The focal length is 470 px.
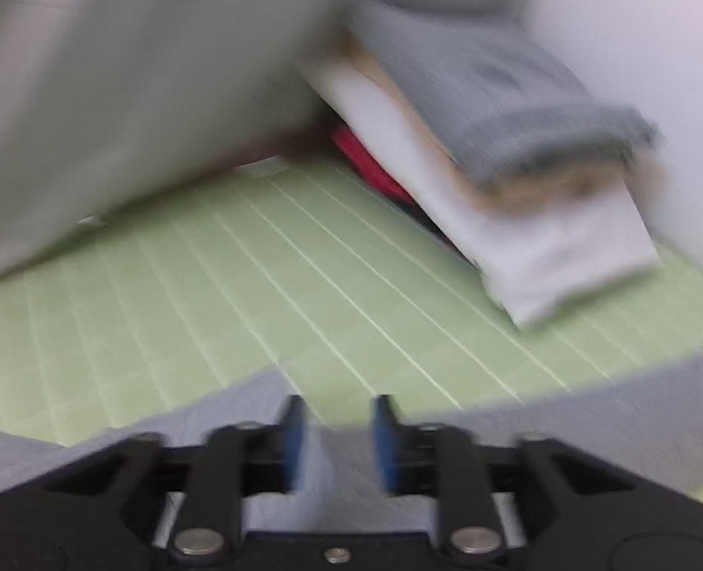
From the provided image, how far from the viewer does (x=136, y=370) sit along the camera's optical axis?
297mm

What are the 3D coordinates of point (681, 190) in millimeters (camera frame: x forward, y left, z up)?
(431, -374, 109)

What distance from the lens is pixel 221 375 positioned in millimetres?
301

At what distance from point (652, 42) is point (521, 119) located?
0.266m

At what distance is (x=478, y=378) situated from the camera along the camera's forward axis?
0.310 meters

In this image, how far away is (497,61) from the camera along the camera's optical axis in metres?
0.375

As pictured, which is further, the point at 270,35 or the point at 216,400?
the point at 270,35

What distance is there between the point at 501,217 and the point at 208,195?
0.300m

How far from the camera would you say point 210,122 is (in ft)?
1.366

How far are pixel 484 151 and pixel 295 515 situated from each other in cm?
25.5

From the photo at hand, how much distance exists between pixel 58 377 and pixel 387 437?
0.947 feet

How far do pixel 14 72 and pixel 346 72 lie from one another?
31.4 centimetres

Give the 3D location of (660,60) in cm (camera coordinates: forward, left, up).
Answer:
(39.2, -33.9, 24.7)

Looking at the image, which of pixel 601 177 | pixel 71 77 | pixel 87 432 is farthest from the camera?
pixel 601 177

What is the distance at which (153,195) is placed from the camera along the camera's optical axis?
1.500 feet

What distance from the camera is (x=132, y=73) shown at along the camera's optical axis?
32.4 centimetres

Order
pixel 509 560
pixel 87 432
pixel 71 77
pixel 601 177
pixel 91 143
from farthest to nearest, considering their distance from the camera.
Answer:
pixel 601 177
pixel 91 143
pixel 71 77
pixel 87 432
pixel 509 560

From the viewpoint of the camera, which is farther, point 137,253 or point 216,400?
point 137,253

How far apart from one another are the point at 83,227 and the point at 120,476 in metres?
0.440

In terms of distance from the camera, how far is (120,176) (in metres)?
0.379

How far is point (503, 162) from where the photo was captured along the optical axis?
29.9 cm

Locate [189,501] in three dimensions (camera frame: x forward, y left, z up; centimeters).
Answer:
(6.4, 2.5, -3.3)

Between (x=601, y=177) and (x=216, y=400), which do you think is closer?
(x=216, y=400)
